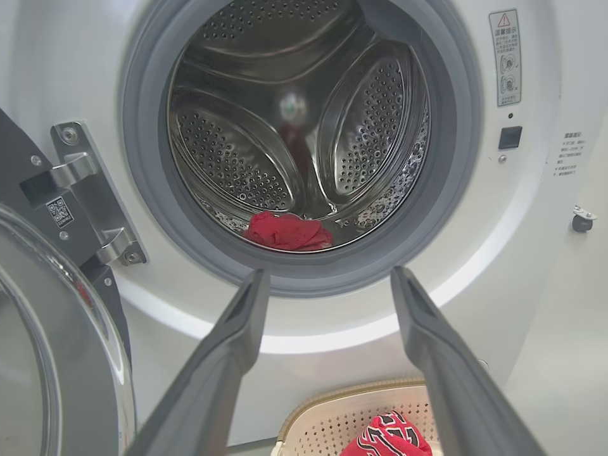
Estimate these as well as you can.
Please report the distance between the lens and the point at 488,110. (in centimetres) Number only. 28.7
ok so the washing machine at 503,245 and the point at 107,238, which one is further away from the camera in this shot washing machine at 503,245
Can you measure the washing machine at 503,245 to the point at 428,65, in centimetres? Number only. 22.5
